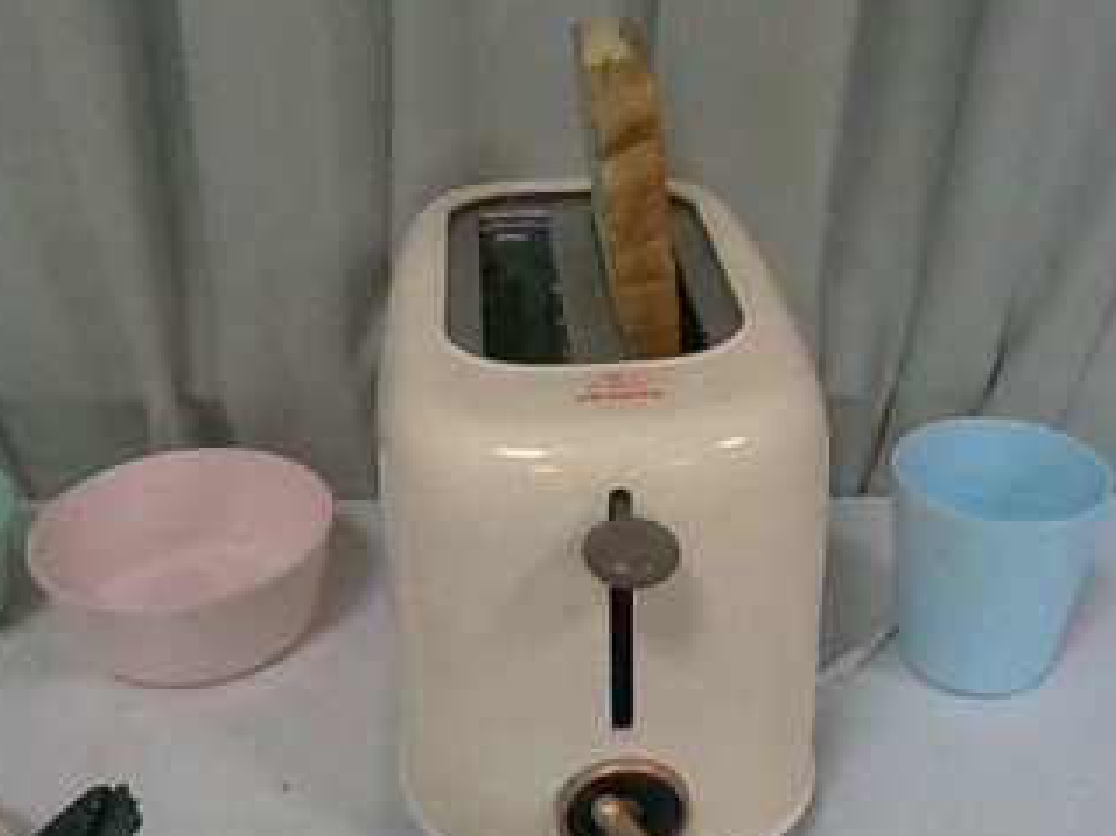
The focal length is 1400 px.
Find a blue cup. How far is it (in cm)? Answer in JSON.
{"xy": [1005, 578], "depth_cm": 48.1}
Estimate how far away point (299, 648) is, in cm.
54.5
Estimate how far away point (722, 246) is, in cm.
48.1
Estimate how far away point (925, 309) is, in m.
0.57
